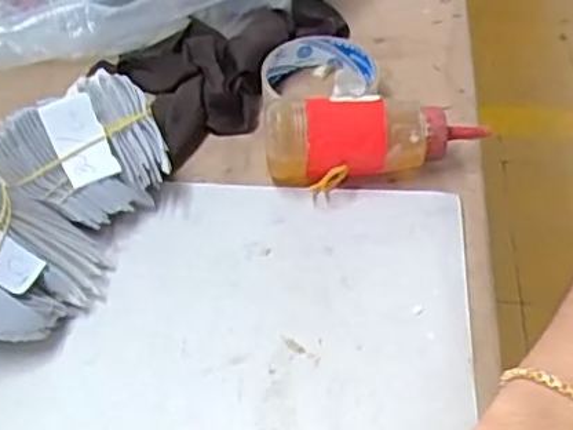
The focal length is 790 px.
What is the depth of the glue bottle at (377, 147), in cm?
50.5
